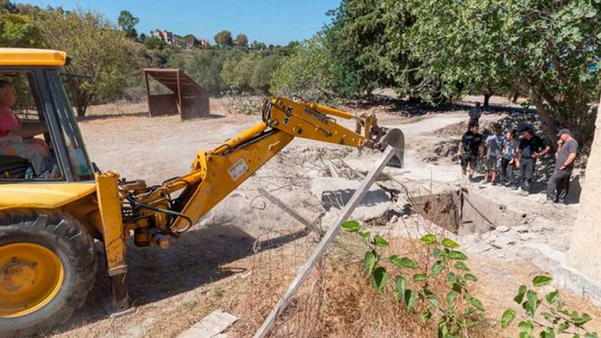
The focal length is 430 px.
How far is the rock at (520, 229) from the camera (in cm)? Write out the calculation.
Edges: (512, 230), (529, 227)
True span: about 26.5 cm
Apparent span = sqrt((529 - 512)^2 + (230 - 227)^2) = 17 px
Depth = focal length * true span / apparent span = 430 * 26.5 / 17 = 670.3 cm
